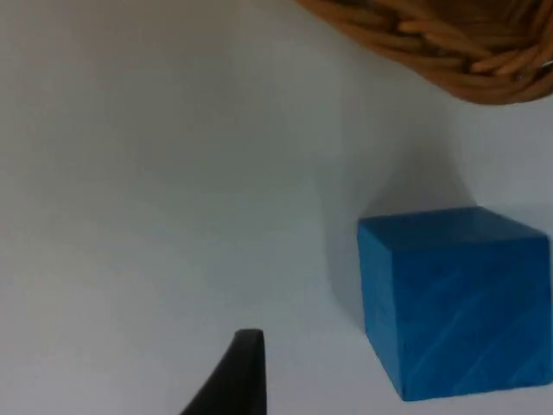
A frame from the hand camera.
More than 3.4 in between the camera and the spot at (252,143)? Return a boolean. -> True
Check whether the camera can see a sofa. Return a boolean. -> False
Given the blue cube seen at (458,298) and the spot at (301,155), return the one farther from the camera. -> That would be the spot at (301,155).
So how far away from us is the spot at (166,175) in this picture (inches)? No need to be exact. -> Depth: 8 in.
